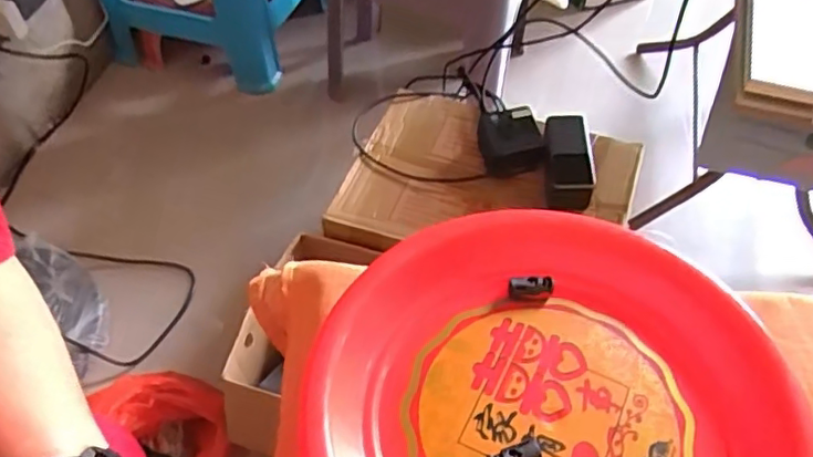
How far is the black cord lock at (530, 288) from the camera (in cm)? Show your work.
Endpoints: (507, 289), (553, 287)
Actual size ≈ 2.9 cm
Apparent size = √((553 − 507)² + (289 − 287)²) = 46 px
Focal length ≈ 650 px
Distance = focal length × actual size / apparent size = 650 × 2.9 / 46 = 41.0 cm
